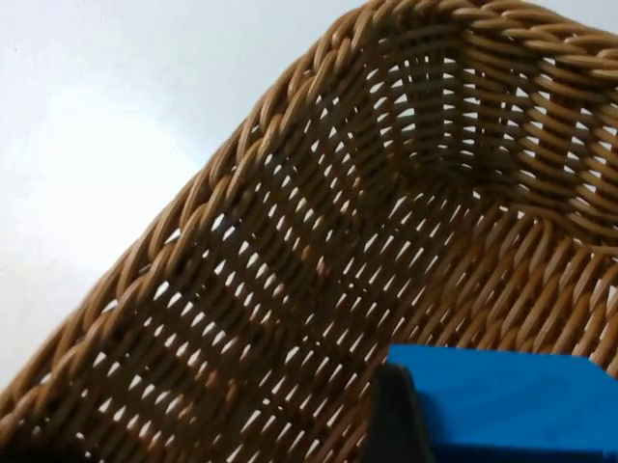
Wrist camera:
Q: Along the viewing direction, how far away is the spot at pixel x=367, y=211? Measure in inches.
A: Around 9.0 inches
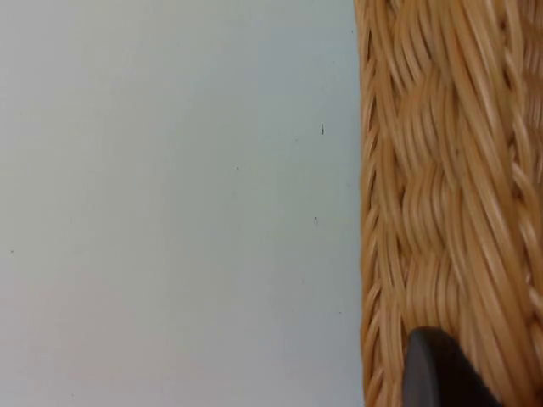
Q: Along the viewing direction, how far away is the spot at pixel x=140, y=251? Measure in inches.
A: Around 10.2 inches
